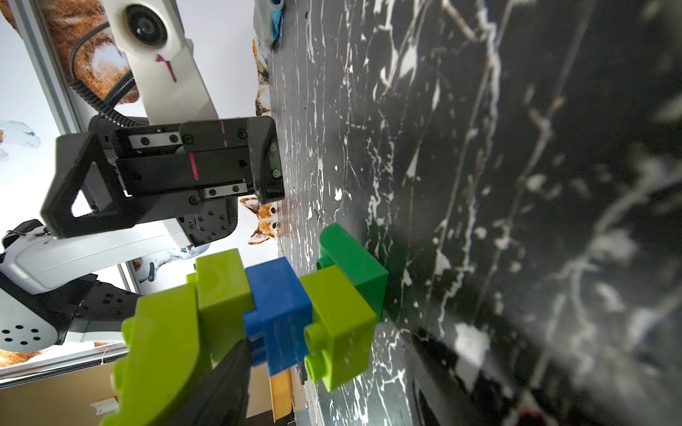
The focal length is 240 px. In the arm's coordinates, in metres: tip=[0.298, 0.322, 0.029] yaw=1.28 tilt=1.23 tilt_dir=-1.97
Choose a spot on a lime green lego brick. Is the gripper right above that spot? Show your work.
Lime green lego brick: pixel (223, 290)
Where the gripper would land: (333, 352)
Error right in the image ≈ -0.013 m
Error up in the image ≈ 0.027 m
Image right, in the arm's axes = (cos(yaw), sin(yaw)) = (cos(1.28), sin(1.28)) = (0.287, 0.958)
Image up, in the arm's axes = (-sin(yaw), cos(yaw)) = (-0.958, 0.287)
Move = error right × image right + error up × image up = -0.013 × (0.287, 0.958) + 0.027 × (-0.958, 0.287) = (-0.030, -0.005) m
Goal = tip + move = (0.298, 0.322) + (-0.030, -0.005) = (0.268, 0.317) m
Distance to move = √((-0.030)² + (-0.005)²) = 0.030 m
Lined up (within 0.02 m)? 0.030 ≥ 0.02, so no
